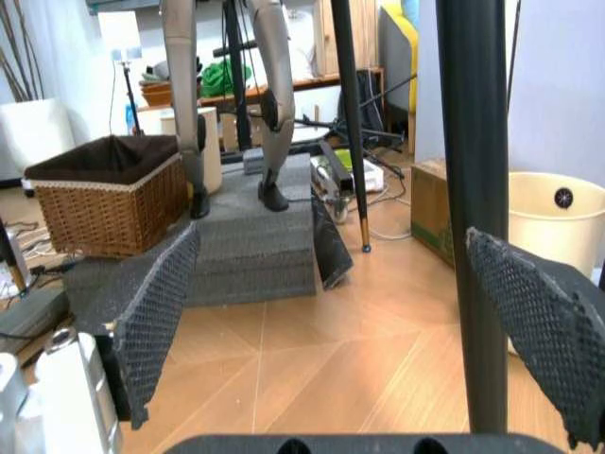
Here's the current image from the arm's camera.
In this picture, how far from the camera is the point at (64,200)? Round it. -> about 35 inches
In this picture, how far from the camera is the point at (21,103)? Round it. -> about 79 inches
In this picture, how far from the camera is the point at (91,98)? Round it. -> about 95 inches
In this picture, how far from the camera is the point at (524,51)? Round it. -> about 34 inches
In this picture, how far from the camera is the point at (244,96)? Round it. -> about 67 inches
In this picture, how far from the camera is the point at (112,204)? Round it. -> about 35 inches
